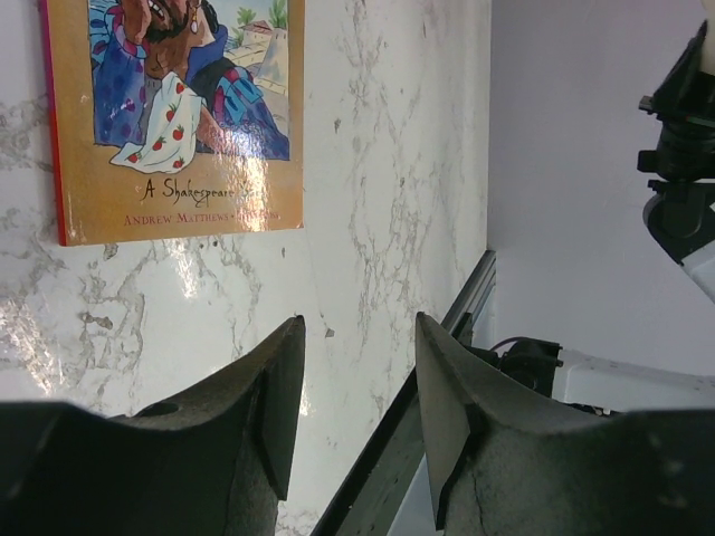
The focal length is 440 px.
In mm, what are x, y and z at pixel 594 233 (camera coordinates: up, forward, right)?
(63, 767, 407)

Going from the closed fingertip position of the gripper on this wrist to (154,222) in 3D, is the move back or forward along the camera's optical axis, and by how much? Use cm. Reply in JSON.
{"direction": "forward", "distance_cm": 3.5}

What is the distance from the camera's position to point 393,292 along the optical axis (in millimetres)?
441

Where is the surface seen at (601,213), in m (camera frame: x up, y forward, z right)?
(0.096, 0.748, 0.409)

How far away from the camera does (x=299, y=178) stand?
255 millimetres

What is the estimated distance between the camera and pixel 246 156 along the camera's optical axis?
0.22 meters

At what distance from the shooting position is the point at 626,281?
78.2 cm

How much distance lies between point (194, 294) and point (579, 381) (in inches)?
19.50

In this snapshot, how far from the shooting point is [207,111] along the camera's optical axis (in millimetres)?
199

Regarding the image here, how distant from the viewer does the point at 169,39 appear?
0.587 ft

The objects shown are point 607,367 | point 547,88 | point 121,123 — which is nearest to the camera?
point 121,123

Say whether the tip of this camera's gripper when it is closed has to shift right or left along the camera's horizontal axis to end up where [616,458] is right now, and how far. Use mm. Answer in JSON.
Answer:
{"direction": "right", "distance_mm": 23}

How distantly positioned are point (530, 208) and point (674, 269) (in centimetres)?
25.9

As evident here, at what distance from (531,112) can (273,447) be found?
753 mm

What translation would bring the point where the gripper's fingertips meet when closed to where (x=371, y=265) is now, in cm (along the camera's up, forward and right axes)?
(2.3, 23.9, 0.8)

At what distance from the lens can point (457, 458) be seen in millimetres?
80

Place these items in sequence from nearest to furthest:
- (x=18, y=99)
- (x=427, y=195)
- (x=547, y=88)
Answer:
(x=18, y=99), (x=427, y=195), (x=547, y=88)

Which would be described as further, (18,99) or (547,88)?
(547,88)

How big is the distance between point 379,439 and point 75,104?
1.356 feet

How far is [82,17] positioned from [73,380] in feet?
0.44

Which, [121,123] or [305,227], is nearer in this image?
[121,123]

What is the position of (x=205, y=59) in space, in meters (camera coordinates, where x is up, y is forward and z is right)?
(0.094, 0.194, -0.071)

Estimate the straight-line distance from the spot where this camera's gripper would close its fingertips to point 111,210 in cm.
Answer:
10.6

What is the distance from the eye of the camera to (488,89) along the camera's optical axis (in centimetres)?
67.2

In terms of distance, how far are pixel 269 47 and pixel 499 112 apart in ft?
1.98

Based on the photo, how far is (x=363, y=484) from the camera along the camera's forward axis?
17.06 inches

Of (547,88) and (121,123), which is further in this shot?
(547,88)
